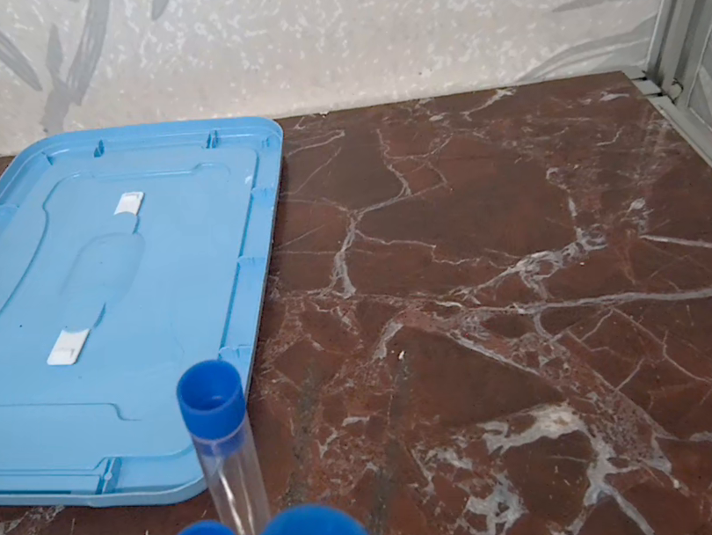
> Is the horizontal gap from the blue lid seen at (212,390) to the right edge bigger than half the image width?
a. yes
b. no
a
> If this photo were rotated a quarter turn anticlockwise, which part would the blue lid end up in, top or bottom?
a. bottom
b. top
a
